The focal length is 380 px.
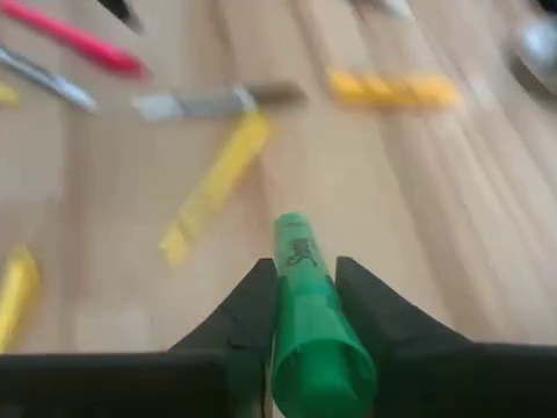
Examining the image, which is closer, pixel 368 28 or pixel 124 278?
pixel 124 278

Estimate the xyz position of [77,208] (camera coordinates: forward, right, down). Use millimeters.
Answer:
(249, -136, 0)

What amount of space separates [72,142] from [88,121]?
0.069 ft

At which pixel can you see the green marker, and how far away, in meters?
[311, 314], 0.076 meters

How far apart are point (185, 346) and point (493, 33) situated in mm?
490

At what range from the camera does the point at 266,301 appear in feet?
0.25

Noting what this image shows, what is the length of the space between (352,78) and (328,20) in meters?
0.07

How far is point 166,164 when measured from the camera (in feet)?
0.91

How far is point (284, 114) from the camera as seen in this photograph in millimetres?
316

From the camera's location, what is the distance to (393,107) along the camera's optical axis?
1.133 ft

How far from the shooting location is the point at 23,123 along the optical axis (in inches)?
10.51

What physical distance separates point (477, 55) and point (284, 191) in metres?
0.28

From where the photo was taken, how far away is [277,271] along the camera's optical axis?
0.10 meters

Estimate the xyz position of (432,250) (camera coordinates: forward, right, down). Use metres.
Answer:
(0.291, 0.117, 0.032)

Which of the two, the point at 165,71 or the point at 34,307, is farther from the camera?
the point at 165,71

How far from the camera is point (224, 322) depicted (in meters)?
0.07

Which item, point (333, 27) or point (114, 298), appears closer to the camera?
point (114, 298)

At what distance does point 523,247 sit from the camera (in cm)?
30.9
